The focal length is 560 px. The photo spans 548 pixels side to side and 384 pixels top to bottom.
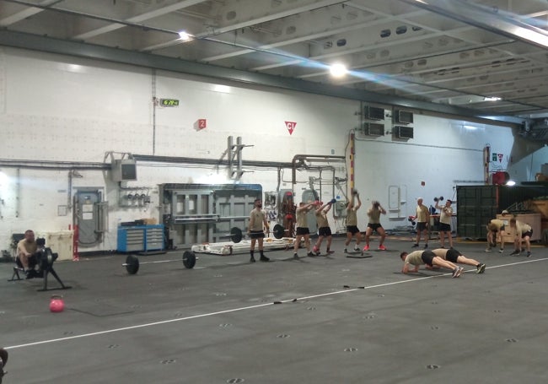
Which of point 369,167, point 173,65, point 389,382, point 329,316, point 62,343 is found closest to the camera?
point 389,382

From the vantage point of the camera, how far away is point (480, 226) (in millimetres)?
19312

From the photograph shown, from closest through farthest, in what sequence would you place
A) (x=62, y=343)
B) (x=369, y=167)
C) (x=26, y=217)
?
1. (x=62, y=343)
2. (x=26, y=217)
3. (x=369, y=167)

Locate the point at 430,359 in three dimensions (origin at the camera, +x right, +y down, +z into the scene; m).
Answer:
(1.47, 1.57, 5.23)

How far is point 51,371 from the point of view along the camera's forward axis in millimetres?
4945

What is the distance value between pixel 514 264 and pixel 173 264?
788 cm

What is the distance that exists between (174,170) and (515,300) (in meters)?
10.9

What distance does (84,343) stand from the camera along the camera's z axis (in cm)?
591

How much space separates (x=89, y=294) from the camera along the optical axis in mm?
9117

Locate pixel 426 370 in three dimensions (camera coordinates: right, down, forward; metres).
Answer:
(1.34, 1.57, 4.90)

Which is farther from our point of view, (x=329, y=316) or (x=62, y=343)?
(x=329, y=316)

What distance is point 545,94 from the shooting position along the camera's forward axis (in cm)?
2236

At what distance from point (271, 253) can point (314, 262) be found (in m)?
2.39

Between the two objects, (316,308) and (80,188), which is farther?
(80,188)

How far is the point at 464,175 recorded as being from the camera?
87.6ft

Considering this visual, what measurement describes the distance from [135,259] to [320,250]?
21.2 feet

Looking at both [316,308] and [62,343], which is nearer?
[62,343]

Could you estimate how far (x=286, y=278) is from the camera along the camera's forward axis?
10.7 metres

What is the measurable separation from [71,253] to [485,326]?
10587 millimetres

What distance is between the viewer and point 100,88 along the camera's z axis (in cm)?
1507

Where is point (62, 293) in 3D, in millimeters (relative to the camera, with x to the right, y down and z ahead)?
(-3487, 1670, 9195)

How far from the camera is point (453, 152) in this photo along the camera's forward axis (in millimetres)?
25969

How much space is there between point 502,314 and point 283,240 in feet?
31.7
